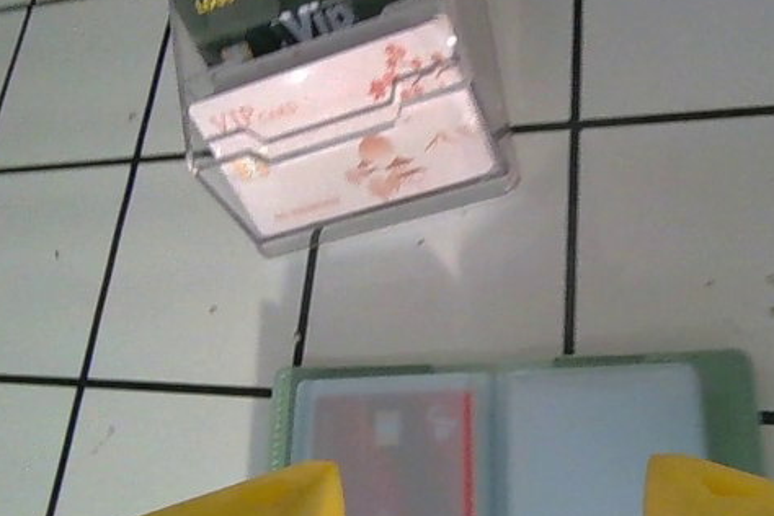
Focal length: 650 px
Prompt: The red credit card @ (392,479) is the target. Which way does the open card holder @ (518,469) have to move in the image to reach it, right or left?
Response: left

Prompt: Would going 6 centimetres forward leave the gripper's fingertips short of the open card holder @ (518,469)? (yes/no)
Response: yes

